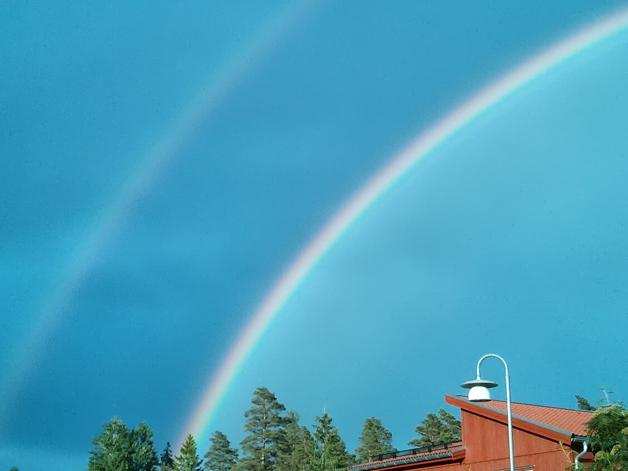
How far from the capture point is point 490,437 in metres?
36.5

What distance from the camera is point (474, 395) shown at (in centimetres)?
3553

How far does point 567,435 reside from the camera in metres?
31.8

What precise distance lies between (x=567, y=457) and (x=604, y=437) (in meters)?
4.96

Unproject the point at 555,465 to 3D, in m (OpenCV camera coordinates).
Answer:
(8.70, 8.29, 32.96)

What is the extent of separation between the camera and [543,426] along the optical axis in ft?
107

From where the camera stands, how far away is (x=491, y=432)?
120 feet

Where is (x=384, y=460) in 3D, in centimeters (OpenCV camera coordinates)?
(336, 1071, 4325)

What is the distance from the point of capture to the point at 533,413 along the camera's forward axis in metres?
36.6

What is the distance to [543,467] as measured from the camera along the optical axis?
3353cm

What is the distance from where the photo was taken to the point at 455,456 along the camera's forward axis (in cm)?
3839

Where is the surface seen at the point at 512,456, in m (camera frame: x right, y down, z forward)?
(6.61, 7.35, 30.36)

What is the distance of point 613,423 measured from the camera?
2719 cm
